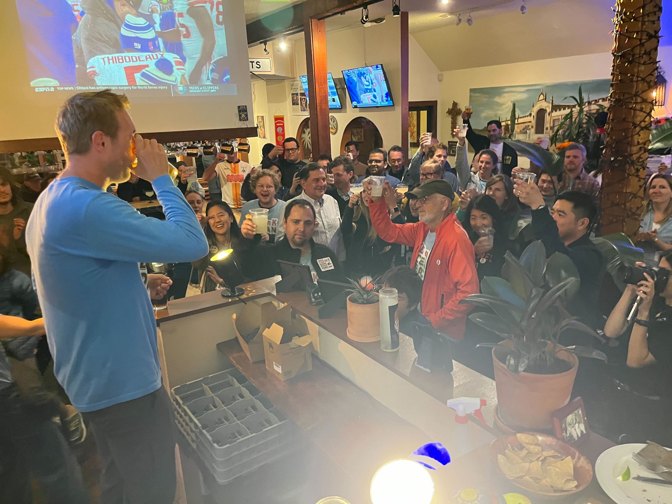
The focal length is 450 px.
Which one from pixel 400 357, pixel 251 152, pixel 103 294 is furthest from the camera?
pixel 251 152

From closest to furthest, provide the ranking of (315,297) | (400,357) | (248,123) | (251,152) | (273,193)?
1. (400,357)
2. (315,297)
3. (273,193)
4. (248,123)
5. (251,152)

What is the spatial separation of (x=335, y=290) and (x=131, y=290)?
812 mm

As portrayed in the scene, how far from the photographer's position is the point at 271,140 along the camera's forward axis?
1048 cm

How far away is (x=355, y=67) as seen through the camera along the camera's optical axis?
7383 mm

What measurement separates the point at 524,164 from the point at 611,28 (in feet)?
6.40

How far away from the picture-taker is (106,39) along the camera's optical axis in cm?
367

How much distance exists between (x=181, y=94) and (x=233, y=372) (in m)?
2.92

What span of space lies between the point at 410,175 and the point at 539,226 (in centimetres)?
248

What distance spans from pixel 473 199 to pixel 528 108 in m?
5.07

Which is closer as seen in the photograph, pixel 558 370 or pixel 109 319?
pixel 558 370

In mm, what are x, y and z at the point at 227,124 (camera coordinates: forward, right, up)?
(4426, -1079, 1267)

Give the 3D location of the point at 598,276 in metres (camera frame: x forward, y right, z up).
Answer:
(2.02, 1.19, -0.11)

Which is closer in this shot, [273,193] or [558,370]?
[558,370]

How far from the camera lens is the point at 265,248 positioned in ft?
8.40

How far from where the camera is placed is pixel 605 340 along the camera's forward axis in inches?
76.0

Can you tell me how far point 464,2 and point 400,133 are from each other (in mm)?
1891

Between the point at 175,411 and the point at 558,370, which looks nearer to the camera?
the point at 558,370

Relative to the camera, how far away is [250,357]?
6.67ft

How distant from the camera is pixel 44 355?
6.05 ft

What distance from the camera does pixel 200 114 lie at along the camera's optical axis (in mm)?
4277

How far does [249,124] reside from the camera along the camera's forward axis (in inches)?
179

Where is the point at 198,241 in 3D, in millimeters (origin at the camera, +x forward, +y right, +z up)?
(1281, -395, 31)
